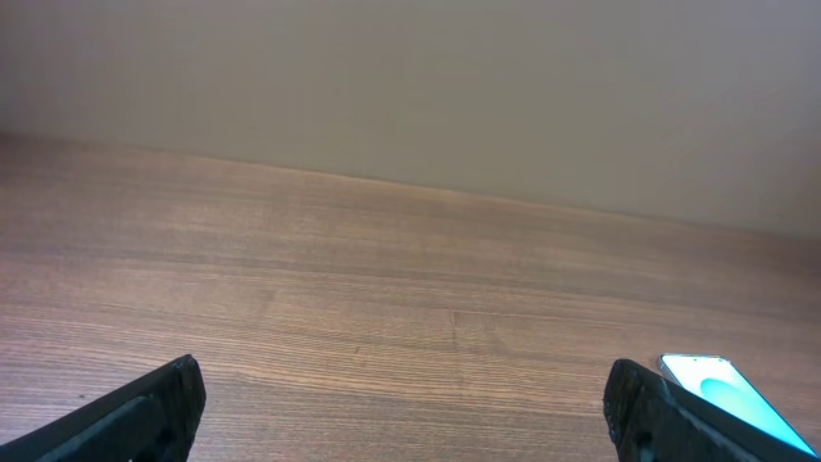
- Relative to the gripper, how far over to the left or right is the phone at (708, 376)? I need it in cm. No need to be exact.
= 25 to the right
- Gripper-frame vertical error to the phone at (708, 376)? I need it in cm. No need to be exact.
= 19 down
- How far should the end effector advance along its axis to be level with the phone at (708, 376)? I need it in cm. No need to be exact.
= 19
